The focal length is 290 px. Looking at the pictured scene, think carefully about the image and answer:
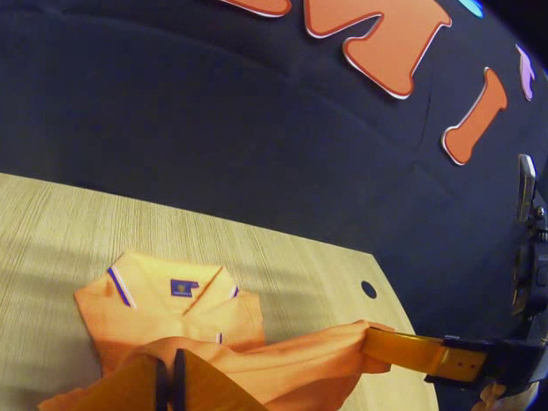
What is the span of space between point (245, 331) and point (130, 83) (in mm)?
382

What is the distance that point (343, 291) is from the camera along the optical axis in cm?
50.3

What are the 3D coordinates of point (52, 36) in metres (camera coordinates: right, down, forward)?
(-0.241, -0.265, 0.216)

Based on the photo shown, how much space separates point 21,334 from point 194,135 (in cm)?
35.1

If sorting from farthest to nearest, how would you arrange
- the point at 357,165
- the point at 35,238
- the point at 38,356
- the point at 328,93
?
the point at 357,165
the point at 328,93
the point at 35,238
the point at 38,356

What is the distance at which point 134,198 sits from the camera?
427mm

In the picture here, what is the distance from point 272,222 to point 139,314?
33.1 cm

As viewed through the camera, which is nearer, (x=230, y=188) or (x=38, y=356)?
(x=38, y=356)

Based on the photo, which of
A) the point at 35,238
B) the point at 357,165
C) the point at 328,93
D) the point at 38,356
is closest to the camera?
the point at 38,356

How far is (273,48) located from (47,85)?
0.300 m

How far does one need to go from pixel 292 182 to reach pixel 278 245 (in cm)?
14.1

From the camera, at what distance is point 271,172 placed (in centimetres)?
44.6

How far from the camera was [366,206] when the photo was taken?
22.35 inches

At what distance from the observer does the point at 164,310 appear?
0.275 metres

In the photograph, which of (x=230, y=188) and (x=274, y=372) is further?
(x=230, y=188)

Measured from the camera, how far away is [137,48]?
270mm

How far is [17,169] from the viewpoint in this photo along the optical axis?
31.1 cm

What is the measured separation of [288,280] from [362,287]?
201mm

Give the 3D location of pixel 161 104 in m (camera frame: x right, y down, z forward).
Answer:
(-0.135, -0.154, 0.328)

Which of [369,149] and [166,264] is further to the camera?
[369,149]

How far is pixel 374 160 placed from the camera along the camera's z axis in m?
0.479

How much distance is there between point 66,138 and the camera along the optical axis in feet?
1.027

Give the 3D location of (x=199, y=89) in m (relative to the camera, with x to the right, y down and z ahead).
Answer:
(-0.082, -0.172, 0.329)
